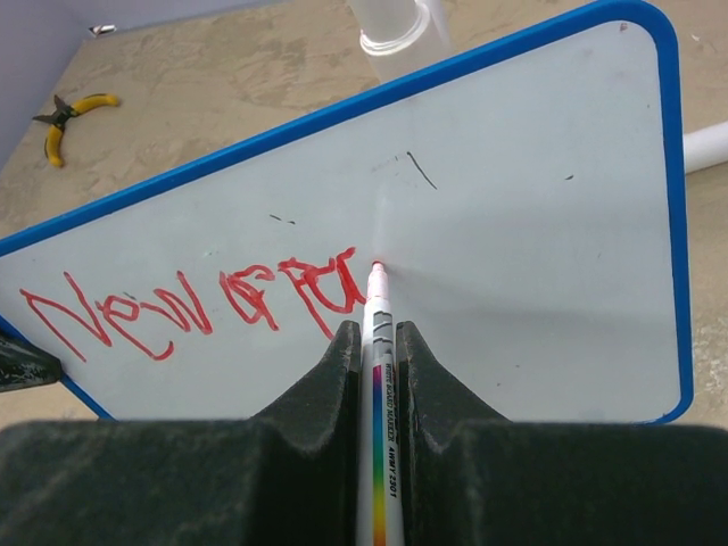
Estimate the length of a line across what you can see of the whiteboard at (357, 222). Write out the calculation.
Real span ≈ 26.6 cm
Opposite edges: (9, 237), (684, 209)
Apparent span = √((684 - 9)² + (237 - 209)²) = 676 px
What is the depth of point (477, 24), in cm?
47.3
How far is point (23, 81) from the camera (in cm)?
70.4
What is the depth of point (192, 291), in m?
0.213
